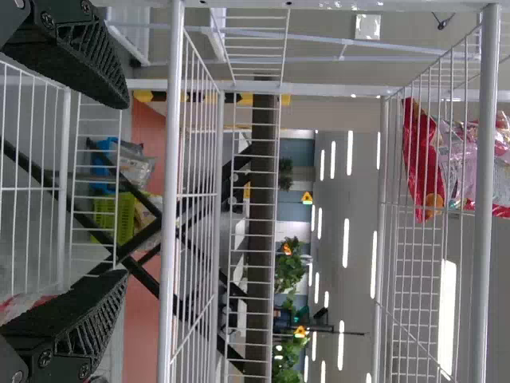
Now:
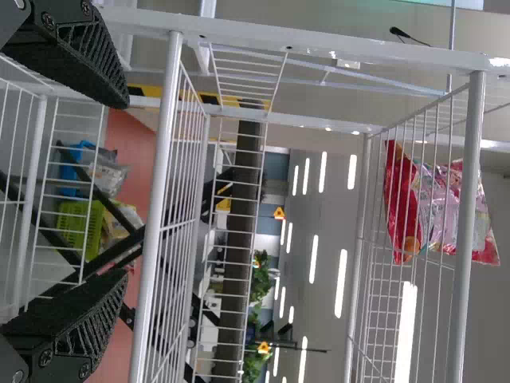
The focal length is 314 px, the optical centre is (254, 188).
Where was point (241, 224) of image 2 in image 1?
[261, 197]
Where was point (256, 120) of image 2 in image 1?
[269, 92]
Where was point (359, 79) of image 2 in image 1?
[379, 49]
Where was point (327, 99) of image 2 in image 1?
[347, 74]
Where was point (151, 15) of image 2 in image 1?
out of view
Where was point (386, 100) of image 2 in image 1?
[410, 70]
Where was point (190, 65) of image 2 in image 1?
[206, 53]
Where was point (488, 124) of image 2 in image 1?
out of view
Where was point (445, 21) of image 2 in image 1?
out of view
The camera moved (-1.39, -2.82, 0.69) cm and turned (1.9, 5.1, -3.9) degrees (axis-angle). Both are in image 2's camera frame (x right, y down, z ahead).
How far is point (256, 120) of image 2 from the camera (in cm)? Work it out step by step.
Same point in image 1: (269, 92)
Lens distortion: small
With the camera's turn undone = (269, 92) rotated by (-1.9, -5.1, 3.9) degrees = (247, 104)
Parallax in y = 104 - 120 = -16 px
Pixels from centre = 104 - 188 = -84 px
Depth = (focal length * move down - pixels from centre * move ahead) / parallax = (314 * (-2.82) - (-84) * 0.69) / (-16) = (-885.48 - (-57.96)) / (-16) = -827.52 / (-16) = 51.7 cm
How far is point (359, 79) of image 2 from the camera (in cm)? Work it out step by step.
Same point in image 1: (379, 49)
Lens distortion: small
With the camera's turn undone = (379, 49) rotated by (-1.9, -5.1, 3.9) degrees = (355, 73)
Parallax in y = 73 - 79 = -6 px, too small to triangulate
Estimated depth: about 151.7 cm
